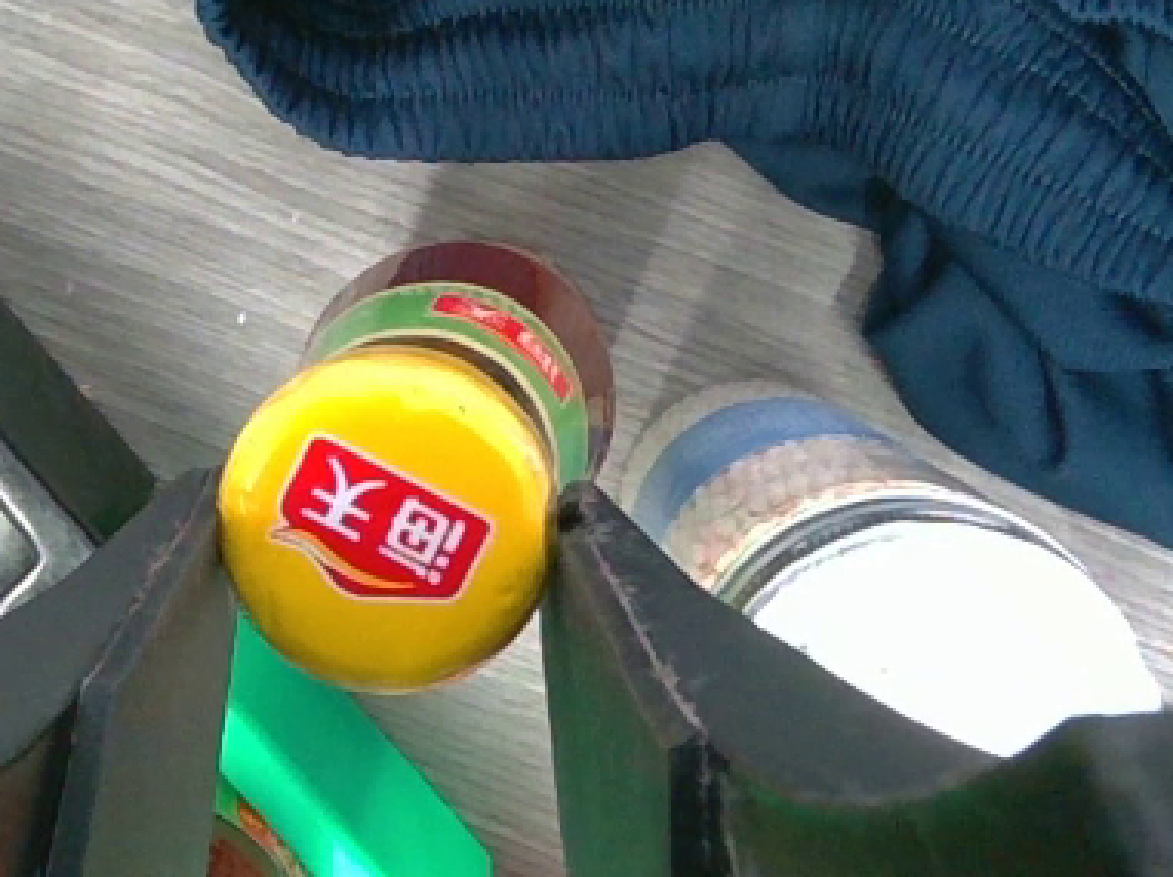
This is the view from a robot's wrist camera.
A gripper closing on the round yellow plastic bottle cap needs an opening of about 31 mm.
